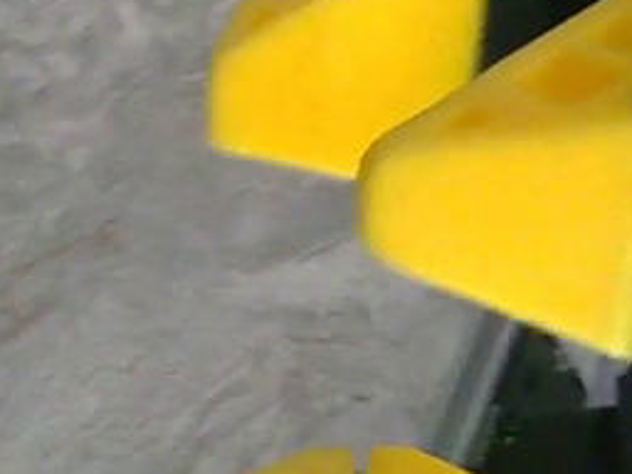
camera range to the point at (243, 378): 41.6 cm
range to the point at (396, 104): 14.9 cm
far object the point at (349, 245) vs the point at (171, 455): the point at (349, 245)
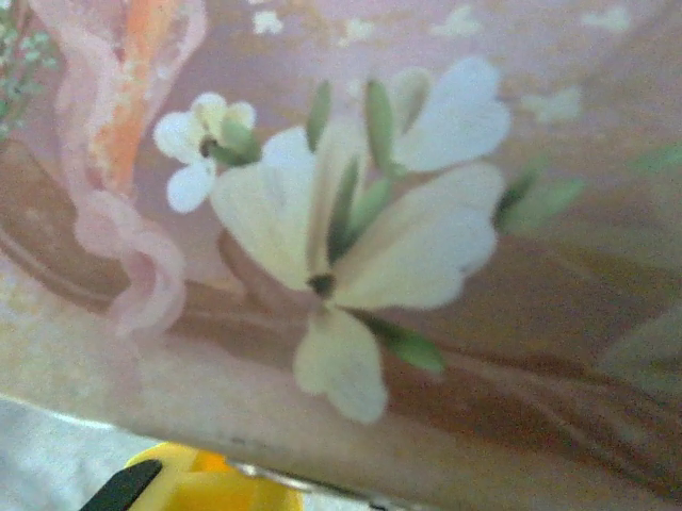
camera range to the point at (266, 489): 5.9 cm
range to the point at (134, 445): 20.4 cm
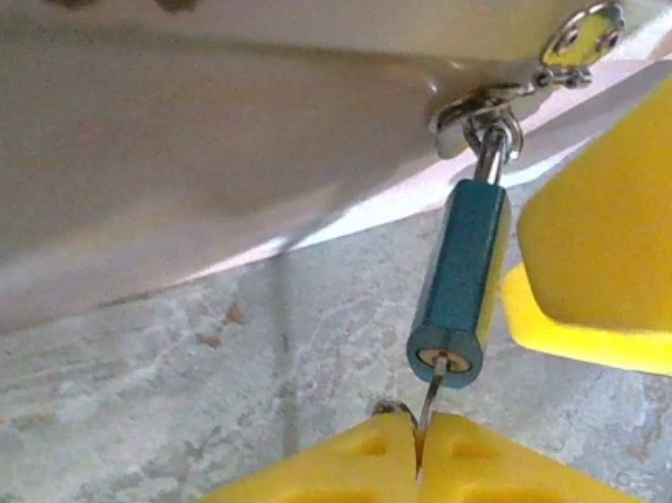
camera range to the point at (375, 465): 7.7 cm
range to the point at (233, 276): 13.1 cm
